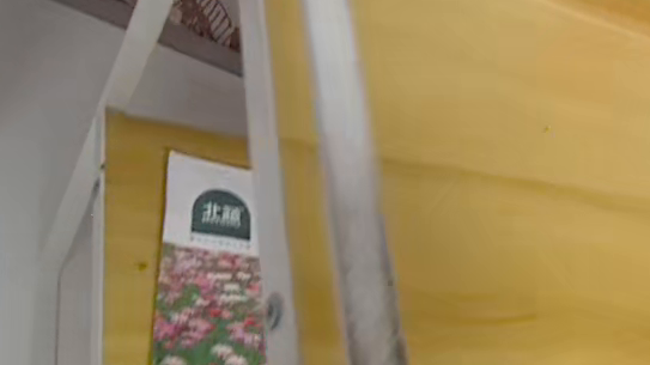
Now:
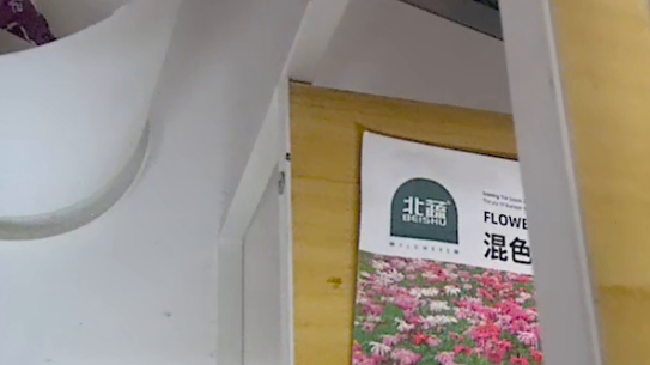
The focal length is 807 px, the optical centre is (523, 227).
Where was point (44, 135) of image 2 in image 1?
out of view
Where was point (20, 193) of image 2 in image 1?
out of view
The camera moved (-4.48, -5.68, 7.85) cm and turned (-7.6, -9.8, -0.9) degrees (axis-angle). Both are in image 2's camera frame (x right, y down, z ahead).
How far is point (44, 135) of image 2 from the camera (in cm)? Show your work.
Same point in image 1: out of view, so can't triangulate
Estimated depth ≈ 29.5 cm
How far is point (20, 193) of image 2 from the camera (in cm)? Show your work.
Same point in image 1: out of view, so can't triangulate
Estimated depth ≈ 33.5 cm
